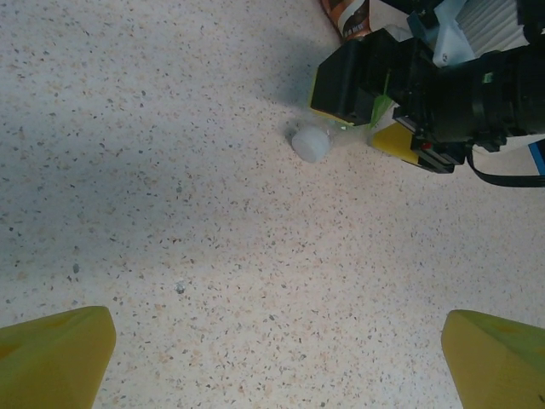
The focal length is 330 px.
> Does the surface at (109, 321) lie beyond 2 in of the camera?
yes
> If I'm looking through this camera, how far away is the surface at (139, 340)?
about 20.1 cm
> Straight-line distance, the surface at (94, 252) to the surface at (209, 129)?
about 13.1 cm
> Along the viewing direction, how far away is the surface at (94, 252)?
about 20.5 cm
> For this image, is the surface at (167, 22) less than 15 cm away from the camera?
no
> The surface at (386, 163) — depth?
about 37.8 cm
